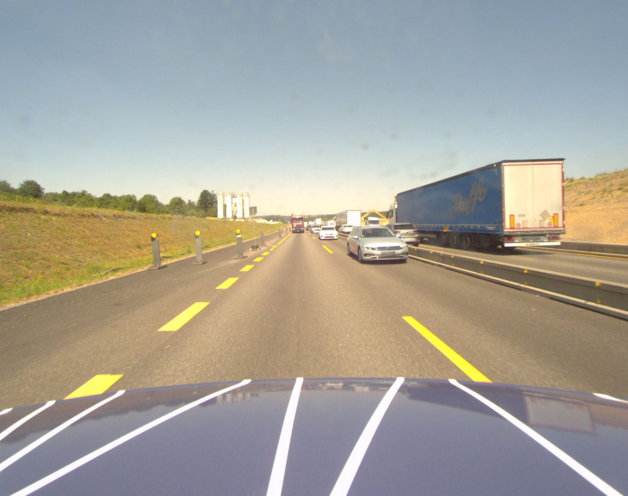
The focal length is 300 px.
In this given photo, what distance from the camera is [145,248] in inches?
755

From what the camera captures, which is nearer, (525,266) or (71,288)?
(71,288)

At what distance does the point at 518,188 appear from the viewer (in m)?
11.9

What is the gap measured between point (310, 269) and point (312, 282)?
270 cm

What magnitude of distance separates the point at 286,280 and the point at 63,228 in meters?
13.8

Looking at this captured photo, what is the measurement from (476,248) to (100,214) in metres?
23.0

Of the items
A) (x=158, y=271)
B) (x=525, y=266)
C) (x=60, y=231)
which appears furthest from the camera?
(x=60, y=231)

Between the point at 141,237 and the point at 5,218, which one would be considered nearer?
the point at 5,218

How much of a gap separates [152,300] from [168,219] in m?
24.9

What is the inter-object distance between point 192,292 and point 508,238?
42.6 ft

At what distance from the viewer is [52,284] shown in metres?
9.89

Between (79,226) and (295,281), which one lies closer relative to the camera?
(295,281)

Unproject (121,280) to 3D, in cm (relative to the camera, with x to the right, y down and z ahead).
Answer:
(-695, 115, 1041)

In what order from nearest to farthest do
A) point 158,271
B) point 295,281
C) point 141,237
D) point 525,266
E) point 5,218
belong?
point 295,281 → point 525,266 → point 158,271 → point 5,218 → point 141,237

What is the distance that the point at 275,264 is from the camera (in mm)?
12869

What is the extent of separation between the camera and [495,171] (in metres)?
13.0

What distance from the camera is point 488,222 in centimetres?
1361

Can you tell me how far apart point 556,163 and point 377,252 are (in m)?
7.76

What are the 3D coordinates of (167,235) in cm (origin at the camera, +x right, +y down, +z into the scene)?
(-1248, -104, 2455)

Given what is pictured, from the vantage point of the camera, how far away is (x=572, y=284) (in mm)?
7760

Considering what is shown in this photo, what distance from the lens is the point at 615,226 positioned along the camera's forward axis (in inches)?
1412

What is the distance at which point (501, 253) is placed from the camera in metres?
14.9

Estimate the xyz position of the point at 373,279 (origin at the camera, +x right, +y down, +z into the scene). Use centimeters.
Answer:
(174, 92, 912)
